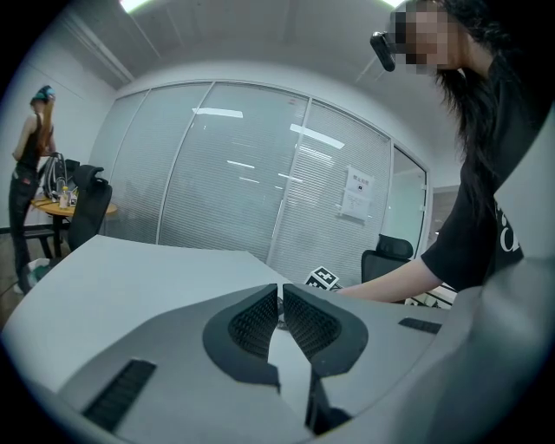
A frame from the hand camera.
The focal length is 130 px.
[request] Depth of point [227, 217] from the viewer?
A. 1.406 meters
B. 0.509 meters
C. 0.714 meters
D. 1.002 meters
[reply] D
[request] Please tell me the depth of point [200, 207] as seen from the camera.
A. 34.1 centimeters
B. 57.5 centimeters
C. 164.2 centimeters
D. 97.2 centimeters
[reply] D
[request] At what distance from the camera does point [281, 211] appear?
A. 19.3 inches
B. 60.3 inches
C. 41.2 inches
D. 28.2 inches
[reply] C
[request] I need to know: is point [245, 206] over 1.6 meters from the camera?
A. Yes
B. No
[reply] B
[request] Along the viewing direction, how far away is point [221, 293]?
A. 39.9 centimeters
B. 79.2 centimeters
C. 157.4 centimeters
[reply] A
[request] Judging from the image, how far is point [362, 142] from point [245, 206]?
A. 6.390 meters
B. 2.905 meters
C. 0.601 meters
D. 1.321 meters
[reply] D
